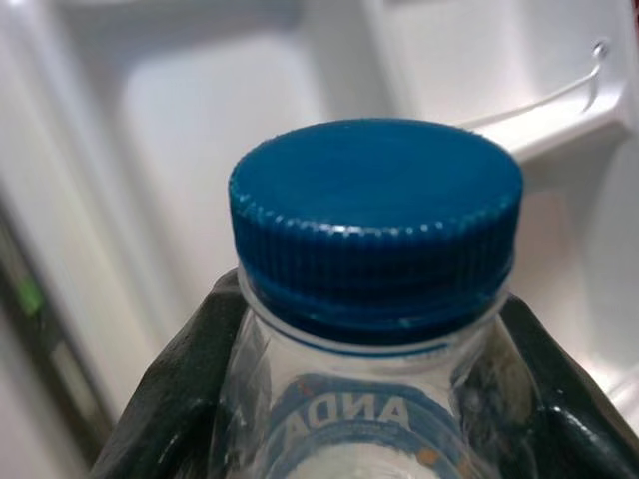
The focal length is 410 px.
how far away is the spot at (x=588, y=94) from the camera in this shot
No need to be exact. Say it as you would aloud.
Twenty-nine centimetres.
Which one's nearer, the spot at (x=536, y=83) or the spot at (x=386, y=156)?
The spot at (x=386, y=156).
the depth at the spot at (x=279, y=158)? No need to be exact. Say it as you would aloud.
Six centimetres.
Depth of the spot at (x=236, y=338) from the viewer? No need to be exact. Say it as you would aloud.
Seven centimetres.
